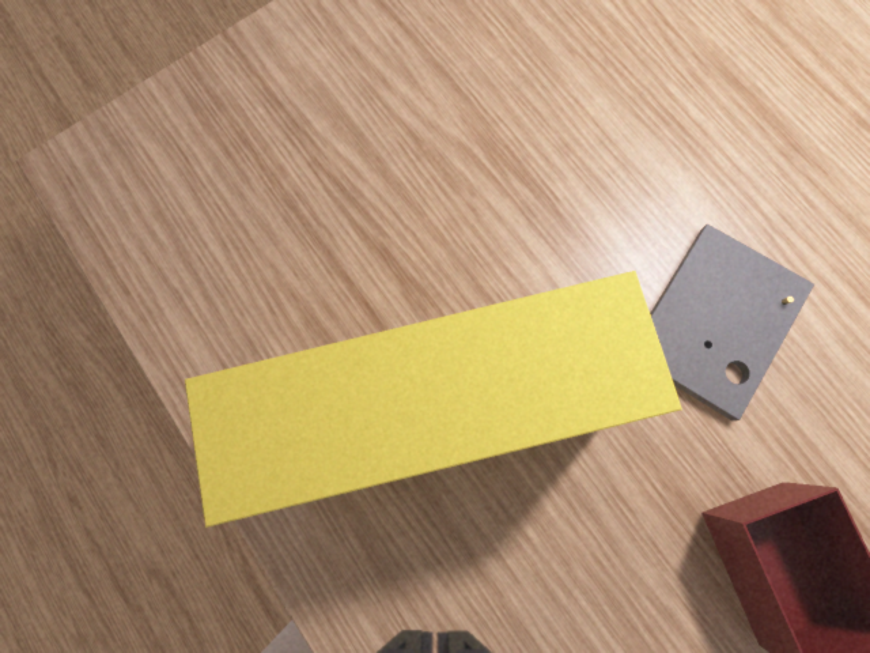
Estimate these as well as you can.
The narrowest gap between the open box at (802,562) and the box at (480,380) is 4 in.
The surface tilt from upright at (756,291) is 90°.
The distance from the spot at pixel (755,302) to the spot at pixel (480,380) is 11 in.
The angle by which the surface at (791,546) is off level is 0°.
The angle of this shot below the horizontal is 78°.
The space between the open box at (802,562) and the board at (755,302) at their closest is 2 in.
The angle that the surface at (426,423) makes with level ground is 0°.
